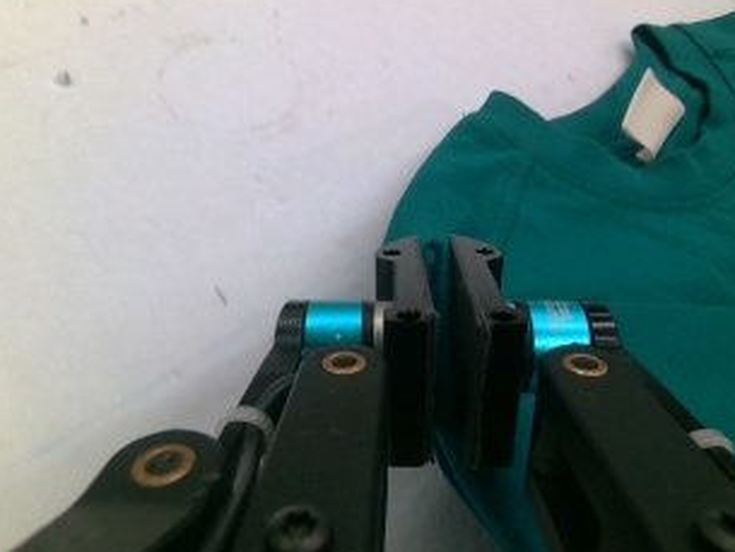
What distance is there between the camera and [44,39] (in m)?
0.19

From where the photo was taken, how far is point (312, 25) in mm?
214

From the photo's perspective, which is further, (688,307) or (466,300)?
(688,307)

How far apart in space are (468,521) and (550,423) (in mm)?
63

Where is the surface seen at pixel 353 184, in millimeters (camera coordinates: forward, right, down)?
(171, -5, -30)

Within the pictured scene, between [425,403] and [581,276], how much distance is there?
3.75 inches

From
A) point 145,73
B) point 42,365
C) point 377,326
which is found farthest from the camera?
point 145,73

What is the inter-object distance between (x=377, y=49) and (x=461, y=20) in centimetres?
4.8

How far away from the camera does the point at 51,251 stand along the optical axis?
145 millimetres

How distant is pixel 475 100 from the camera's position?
0.20 meters

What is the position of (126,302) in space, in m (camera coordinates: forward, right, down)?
(0.140, -0.063, 0.007)

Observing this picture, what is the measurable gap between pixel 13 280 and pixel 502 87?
0.18m

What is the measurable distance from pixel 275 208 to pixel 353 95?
0.199ft

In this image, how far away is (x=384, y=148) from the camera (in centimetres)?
18.2

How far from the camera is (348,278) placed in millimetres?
153

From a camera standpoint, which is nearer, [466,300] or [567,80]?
[466,300]

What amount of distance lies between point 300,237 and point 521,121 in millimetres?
93

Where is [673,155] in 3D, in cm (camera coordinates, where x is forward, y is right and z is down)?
(19.3, 11.6, -4.6)

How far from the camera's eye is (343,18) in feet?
0.72

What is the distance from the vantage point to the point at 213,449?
61 millimetres

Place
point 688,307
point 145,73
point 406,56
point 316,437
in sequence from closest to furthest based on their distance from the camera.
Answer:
point 316,437 < point 688,307 < point 145,73 < point 406,56

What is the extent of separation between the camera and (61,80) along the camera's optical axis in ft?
0.59

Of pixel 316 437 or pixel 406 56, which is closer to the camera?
pixel 316 437
